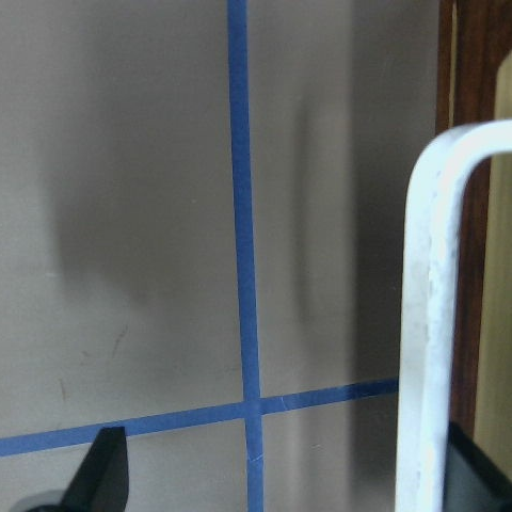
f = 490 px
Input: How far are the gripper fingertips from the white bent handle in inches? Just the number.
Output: 3.8
